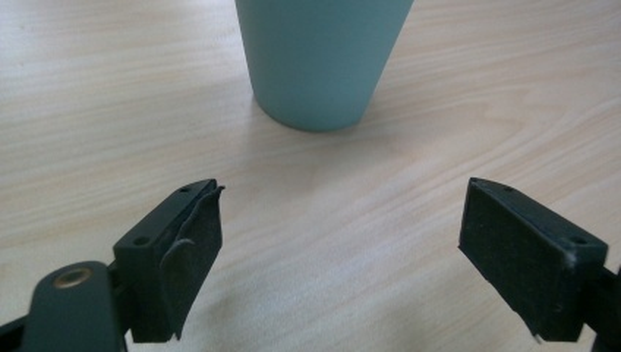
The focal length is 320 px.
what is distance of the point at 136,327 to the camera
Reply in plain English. The point at 136,327 sits about 0.067 metres away.
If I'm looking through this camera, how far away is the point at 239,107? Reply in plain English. It's about 0.174 metres away.
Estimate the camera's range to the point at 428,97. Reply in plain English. The depth is 0.195 metres.
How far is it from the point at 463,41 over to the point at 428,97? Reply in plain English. About 0.081 metres.
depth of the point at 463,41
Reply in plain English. Close to 0.239 metres.
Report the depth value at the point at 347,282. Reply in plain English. Approximately 0.124 metres.
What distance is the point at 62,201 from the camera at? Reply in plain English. About 0.131 metres from the camera.
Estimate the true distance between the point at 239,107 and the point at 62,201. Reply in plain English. That's roughly 0.091 metres.
